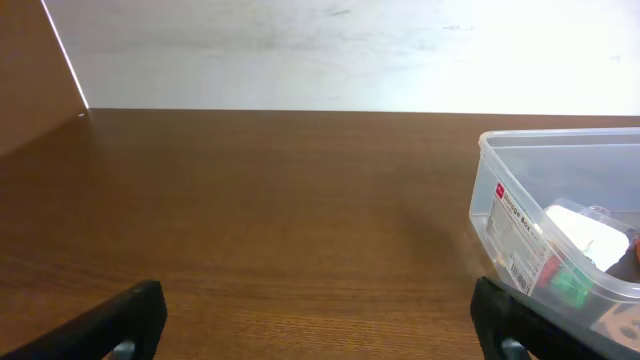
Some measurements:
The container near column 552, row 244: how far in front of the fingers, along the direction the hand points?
I'd say 110 mm.
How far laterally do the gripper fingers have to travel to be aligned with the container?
It's 160 mm right.
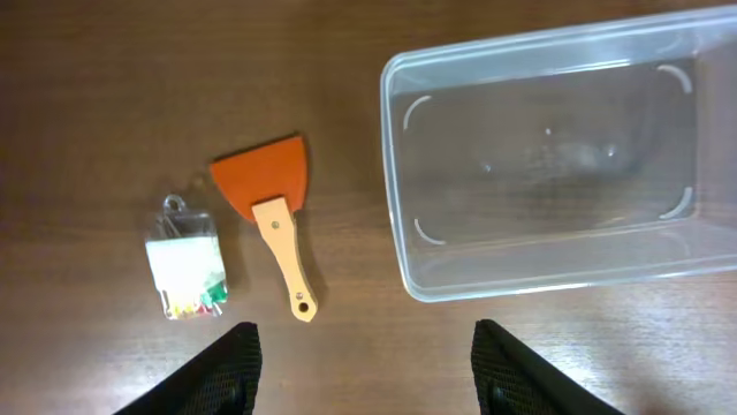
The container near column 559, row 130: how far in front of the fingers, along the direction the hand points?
I'd say 288 mm.
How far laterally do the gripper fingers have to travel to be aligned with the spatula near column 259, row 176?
It's 109 mm left.
